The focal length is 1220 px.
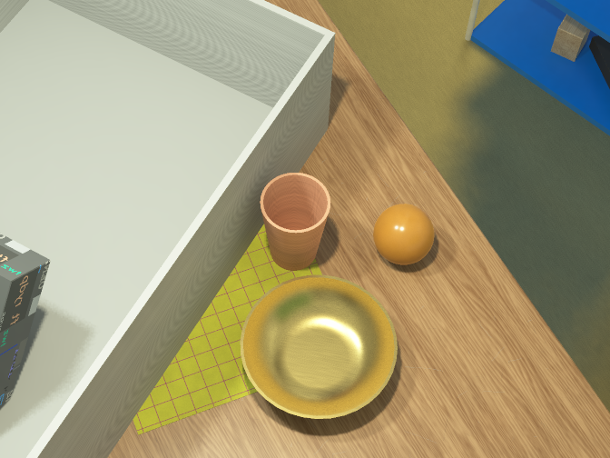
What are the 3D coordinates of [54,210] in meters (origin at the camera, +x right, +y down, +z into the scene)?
(-0.268, -0.020, 1.308)

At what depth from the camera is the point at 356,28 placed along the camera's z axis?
240.6 cm

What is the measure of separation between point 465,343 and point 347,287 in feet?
0.442

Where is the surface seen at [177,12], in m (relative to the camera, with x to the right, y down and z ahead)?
(-0.139, -0.235, 1.330)

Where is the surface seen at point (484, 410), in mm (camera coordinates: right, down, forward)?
(178, 180, 1211)

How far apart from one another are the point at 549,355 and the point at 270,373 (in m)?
0.286

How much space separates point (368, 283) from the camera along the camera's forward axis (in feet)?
4.193

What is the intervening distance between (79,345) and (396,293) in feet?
1.078

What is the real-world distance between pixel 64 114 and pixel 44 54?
0.089 metres

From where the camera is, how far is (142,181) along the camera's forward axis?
4.361ft

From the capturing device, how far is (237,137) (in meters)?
1.361

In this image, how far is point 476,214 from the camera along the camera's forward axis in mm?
2201

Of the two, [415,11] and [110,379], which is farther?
[415,11]

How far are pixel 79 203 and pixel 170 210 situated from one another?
9.8cm

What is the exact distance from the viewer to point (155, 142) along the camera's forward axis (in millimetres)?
1355

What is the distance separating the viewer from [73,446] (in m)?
1.069

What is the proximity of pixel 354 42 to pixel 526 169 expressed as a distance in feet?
1.401

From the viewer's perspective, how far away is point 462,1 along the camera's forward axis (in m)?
2.448

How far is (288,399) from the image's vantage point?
3.926ft
